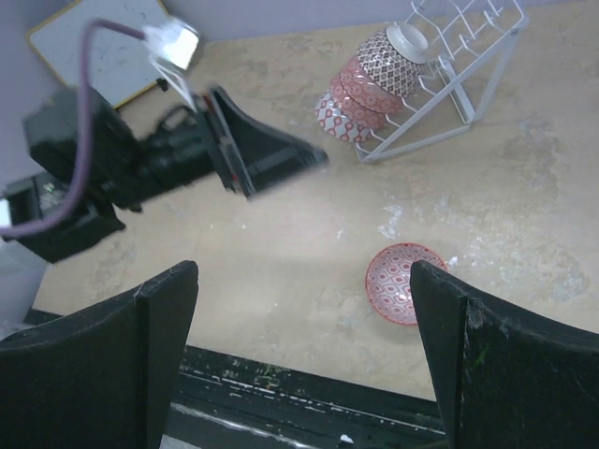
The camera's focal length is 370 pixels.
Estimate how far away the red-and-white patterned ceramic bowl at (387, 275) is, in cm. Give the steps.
Real span: about 11.5 cm
Edges: (381, 315), (420, 245)
Apparent span = sqrt((420 - 381)^2 + (315 - 245)^2) = 80 px
Depth = focal length * real span / apparent span = 370 * 11.5 / 80 = 53.2 cm
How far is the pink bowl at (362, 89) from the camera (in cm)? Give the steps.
Real span: about 10.3 cm
Edges: (344, 67), (393, 113)
Apparent span = sqrt((393 - 344)^2 + (113 - 67)^2) = 67 px
Depth = focal length * real span / apparent span = 370 * 10.3 / 67 = 56.9 cm
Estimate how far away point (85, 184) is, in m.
0.311
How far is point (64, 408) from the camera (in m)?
0.072
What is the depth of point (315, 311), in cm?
60.5
